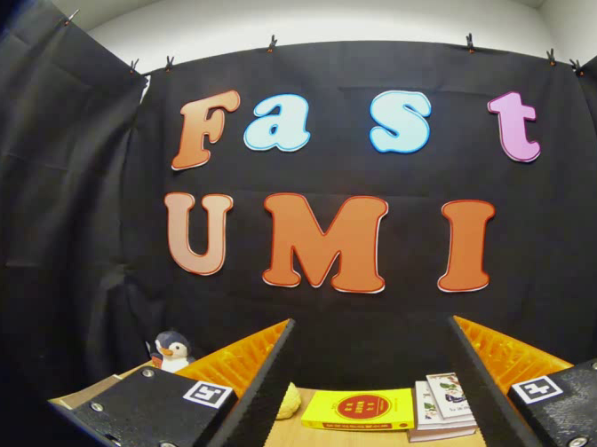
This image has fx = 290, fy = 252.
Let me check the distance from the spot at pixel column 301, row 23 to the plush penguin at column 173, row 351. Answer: 174.3 cm
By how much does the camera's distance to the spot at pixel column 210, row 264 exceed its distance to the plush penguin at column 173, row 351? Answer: 28.7 cm
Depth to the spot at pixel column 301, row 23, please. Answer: 123.3 cm
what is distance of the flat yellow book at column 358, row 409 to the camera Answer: 57.2 cm
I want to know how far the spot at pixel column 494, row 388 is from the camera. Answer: 6.5 cm
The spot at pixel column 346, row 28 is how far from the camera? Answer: 117.1 cm
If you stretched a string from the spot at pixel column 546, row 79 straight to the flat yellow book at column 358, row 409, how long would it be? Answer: 142.6 cm
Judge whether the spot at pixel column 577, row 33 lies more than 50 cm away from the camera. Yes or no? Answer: yes
